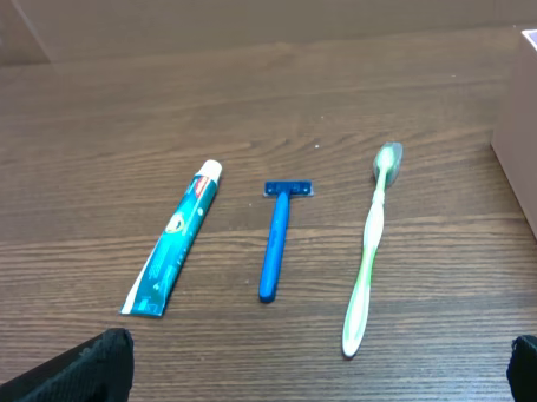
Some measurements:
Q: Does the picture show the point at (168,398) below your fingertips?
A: Yes.
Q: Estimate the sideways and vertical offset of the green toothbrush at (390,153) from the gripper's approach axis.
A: 5.5 centimetres right and 2.6 centimetres down.
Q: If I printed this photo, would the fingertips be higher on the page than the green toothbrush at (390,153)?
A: No.
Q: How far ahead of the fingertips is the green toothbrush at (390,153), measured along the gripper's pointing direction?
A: About 24.7 centimetres.
